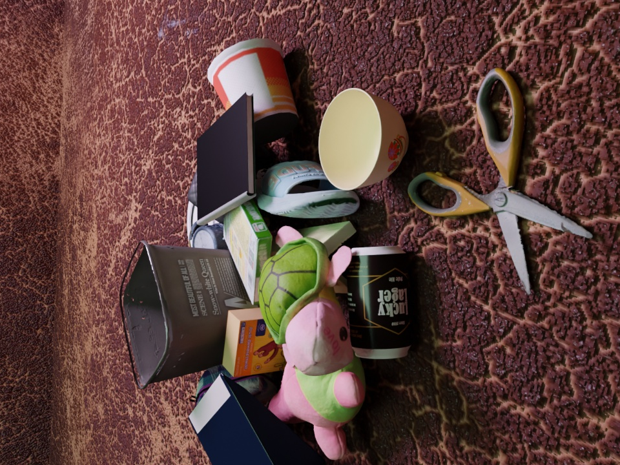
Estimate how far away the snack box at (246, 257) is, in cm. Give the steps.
Opposite edges: (224, 216), (258, 300)
True span ≈ 13.9 cm
Apparent span = √((258 − 224)² + (300 − 216)²) = 91 px
Focal length ≈ 590 px
Distance from the camera = focal length × true span / apparent span = 590 × 13.9 / 91 = 90.1 cm
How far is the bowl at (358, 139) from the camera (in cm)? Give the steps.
Opposite edges: (354, 87), (354, 189)
True span ≈ 12.2 cm
Apparent span = 189 − 87 = 102 px
Distance from the camera = focal length × true span / apparent span = 590 × 12.2 / 102 = 70.6 cm
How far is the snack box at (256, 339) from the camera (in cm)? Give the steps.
Opposite edges: (253, 308), (253, 375)
True span ≈ 10.1 cm
Apparent span = 375 − 308 = 67 px
Distance from the camera = focal length × true span / apparent span = 590 × 10.1 / 67 = 88.9 cm
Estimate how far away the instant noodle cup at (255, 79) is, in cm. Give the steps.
Opposite edges: (239, 41), (265, 143)
True span ≈ 16.4 cm
Apparent span = √((265 − 239)² + (143 − 41)²) = 105 px
Distance from the camera = focal length × true span / apparent span = 590 × 16.4 / 105 = 92.2 cm
